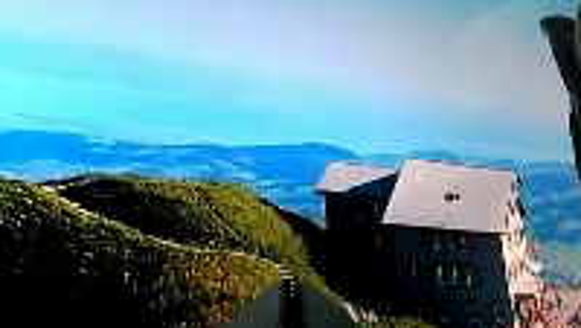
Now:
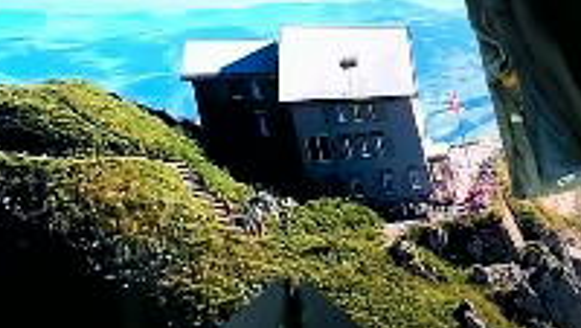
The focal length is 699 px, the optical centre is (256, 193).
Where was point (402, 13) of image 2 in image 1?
[521, 159]
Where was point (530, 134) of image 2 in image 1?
out of view
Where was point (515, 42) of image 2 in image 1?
out of view
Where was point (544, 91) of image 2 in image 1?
out of view
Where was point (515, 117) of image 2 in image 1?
out of view
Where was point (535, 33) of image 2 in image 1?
out of view
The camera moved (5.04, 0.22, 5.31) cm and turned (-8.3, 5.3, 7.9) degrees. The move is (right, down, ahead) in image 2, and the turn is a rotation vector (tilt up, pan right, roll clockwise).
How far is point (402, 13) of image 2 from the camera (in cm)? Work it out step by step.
Match in image 1: (521, 159)
Lens distortion: small
Corrected for the turn = (521, 159) rotated by (8.3, -5.3, -7.9) degrees = (440, 27)
Parallax in x = 440 − 402 = 38 px
Pixels from centre = 440 − 256 = 184 px
Depth = (focal length × move right − pixels from centre × move ahead) ÷ parallax = (699 × 5.04 − 184 × 5.31) ÷ 38 = (3522.96 − 977.04) ÷ 38 = 2545.92 ÷ 38 = 67.0 cm
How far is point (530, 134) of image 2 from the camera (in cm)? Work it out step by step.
Match in image 1: out of view, so can't triangulate
Depth by eye ≈ 59.3 cm
